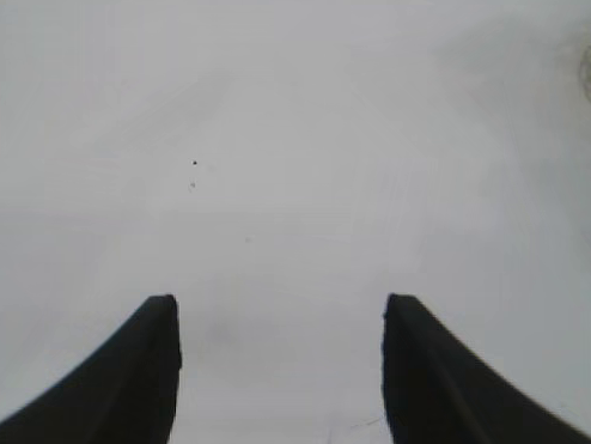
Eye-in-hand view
> Which one is less deep in the scene, pixel (245, 268) or pixel (133, 401)? Tell me briefly.
Between pixel (245, 268) and pixel (133, 401), the one more in the foreground is pixel (133, 401).
> Which one is less deep in the scene, pixel (92, 430) or pixel (465, 298)? Tell me briefly.
Between pixel (92, 430) and pixel (465, 298), the one more in the foreground is pixel (92, 430).
> Which one is less deep in the scene, pixel (564, 365) or pixel (521, 170)? Tell me briefly.
Between pixel (564, 365) and pixel (521, 170), the one more in the foreground is pixel (564, 365).
> From the camera, how far is pixel (19, 278)? Tell me briefly.
The distance between the lens and pixel (19, 278) is 394 mm.
> Not the pixel distance, the real one: how far is pixel (92, 430) from pixel (521, 170)? Tell me briefly.
The vector from pixel (92, 430) to pixel (521, 170) has a length of 406 mm.
